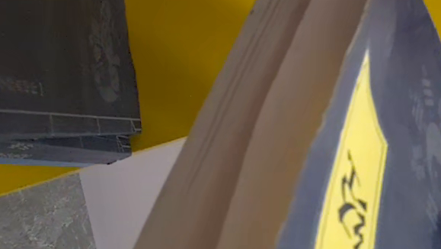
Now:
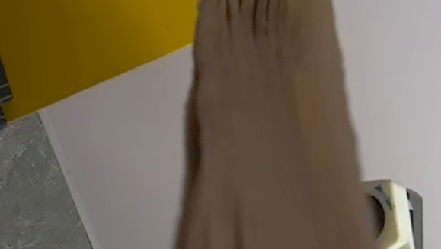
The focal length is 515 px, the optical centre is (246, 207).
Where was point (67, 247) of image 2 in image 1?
out of view
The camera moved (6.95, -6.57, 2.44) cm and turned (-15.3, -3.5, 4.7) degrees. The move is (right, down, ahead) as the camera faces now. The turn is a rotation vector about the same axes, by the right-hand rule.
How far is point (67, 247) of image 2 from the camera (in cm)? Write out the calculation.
In image 1: out of view, so can't triangulate
Estimated depth ≈ 56.5 cm
